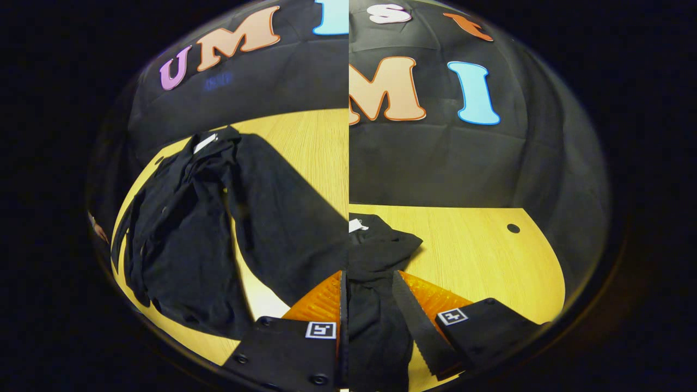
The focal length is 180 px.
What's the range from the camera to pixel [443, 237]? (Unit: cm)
Depth: 42.9 centimeters.

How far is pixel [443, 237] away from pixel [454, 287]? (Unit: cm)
Close to 17.6 centimeters.

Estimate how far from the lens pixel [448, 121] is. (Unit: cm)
Approximately 45.7 centimeters.

